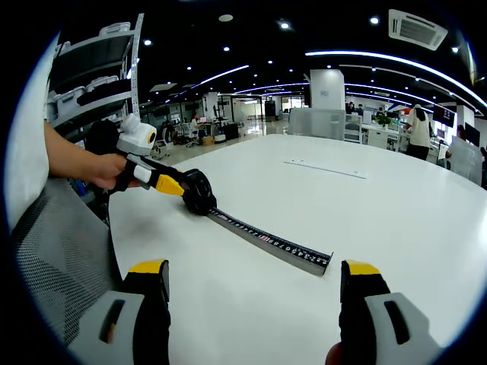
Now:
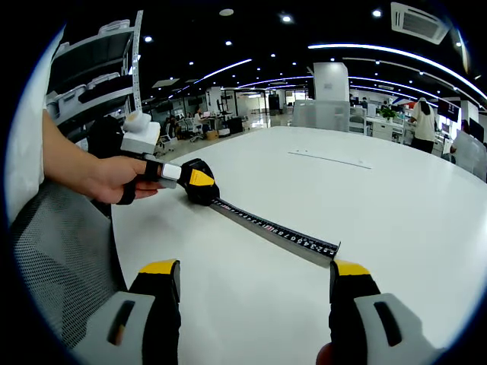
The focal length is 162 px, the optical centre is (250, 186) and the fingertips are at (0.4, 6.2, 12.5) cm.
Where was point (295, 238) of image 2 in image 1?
[290, 248]
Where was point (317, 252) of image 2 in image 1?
[311, 262]
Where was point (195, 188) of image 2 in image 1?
[192, 198]
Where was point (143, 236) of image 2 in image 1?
[142, 243]
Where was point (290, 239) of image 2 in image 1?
[285, 250]
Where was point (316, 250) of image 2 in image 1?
[309, 260]
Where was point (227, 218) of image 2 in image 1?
[224, 228]
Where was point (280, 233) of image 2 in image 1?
[275, 243]
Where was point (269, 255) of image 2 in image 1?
[265, 264]
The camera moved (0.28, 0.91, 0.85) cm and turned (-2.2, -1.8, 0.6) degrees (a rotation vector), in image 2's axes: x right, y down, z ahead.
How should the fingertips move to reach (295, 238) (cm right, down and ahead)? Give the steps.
In image 1: (290, 248)
Lens distortion: small
With the camera's turn undone = (290, 248) rotated by (2.2, 1.8, -0.6) degrees = (295, 241)
Parallax in y = 241 - 238 = 3 px, too small to triangulate
Depth by eye ≈ 20.2 cm
Right of the camera ≈ 6.0 cm
Down from the camera ≈ 6.9 cm
Offset = (right, down, depth) - fingertips = (6.0, 6.9, 20.2) - (0.4, 6.2, 12.5) = (5.6, 0.7, 7.7) cm
Between the fingers? no
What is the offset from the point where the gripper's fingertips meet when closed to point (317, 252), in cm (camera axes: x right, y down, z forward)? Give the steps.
In image 1: (311, 262)
Lens distortion: too large to triangulate
Depth by eye ≈ 17.2 cm
Right of the camera ≈ 8.1 cm
Down from the camera ≈ 8.0 cm
Offset = (right, down, depth) - fingertips = (8.1, 8.0, 17.2) - (0.4, 6.2, 12.5) = (7.7, 1.8, 4.7) cm
Between the fingers? no
